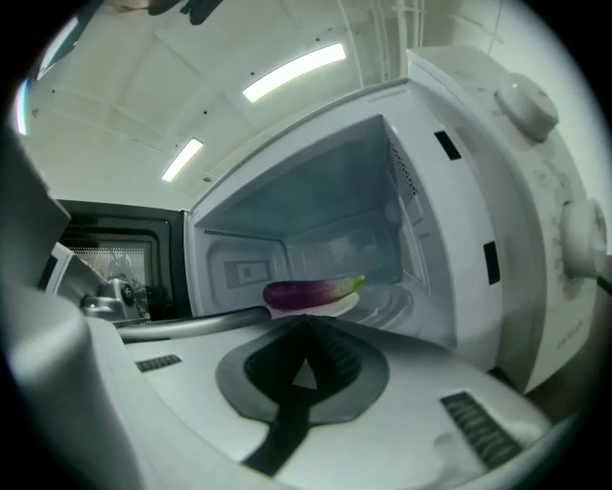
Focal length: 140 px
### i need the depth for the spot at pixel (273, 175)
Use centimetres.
13.9 cm

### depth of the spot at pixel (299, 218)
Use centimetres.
29.6 cm

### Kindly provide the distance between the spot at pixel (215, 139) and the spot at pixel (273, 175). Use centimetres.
327.1 cm

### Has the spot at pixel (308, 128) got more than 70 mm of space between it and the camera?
Yep

